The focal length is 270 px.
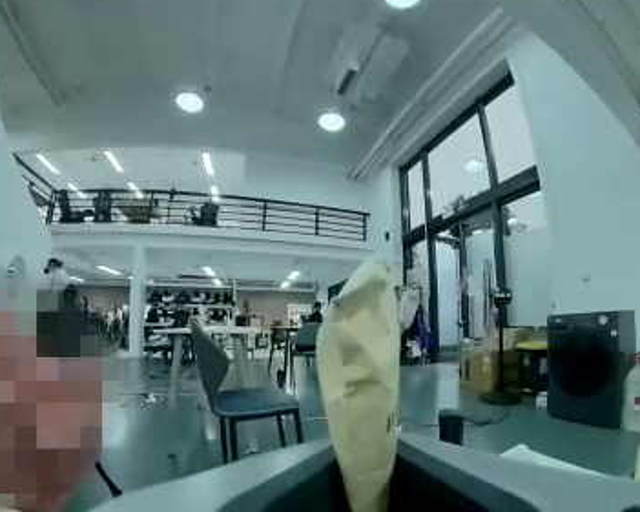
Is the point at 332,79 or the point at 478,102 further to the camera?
the point at 332,79

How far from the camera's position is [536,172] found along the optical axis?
2814 mm

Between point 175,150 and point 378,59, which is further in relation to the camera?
point 175,150

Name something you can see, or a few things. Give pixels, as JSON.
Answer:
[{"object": "toothbrush", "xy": [363, 359]}]

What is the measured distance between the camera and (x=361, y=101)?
521.8 centimetres

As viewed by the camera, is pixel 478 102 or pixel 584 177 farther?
pixel 478 102

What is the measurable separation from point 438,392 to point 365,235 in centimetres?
482.7

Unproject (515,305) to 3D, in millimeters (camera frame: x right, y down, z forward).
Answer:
(2577, 587, 3054)

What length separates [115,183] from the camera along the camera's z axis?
26.841 feet

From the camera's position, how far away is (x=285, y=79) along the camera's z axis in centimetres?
549.8

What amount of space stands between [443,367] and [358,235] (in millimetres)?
3874

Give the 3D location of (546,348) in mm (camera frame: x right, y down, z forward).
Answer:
(2138, 825, 1980)

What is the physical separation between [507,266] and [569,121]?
6.557ft

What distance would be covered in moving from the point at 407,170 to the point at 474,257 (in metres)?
2.965

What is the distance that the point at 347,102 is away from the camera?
5845 mm

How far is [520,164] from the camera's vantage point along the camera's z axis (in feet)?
10.430

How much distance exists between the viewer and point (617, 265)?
1646 millimetres

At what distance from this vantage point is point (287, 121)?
667.9cm
